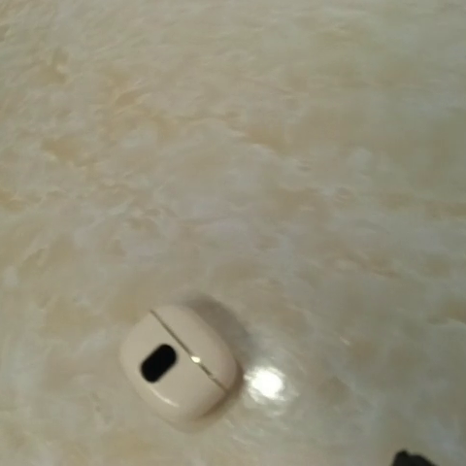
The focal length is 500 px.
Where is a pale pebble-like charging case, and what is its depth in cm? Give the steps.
Pixel: (181, 366)
Edges: (143, 398), (212, 329)
Size in the image = √((212 - 143)² + (398 - 329)²) = 98 px
Actual size ≈ 4.4 cm
Distance = focal length × actual size / size in the image = 500 × 4.4 / 98 = 22.4 cm
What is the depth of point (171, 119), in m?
0.320
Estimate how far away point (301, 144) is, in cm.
27.8
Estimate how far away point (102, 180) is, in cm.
31.3
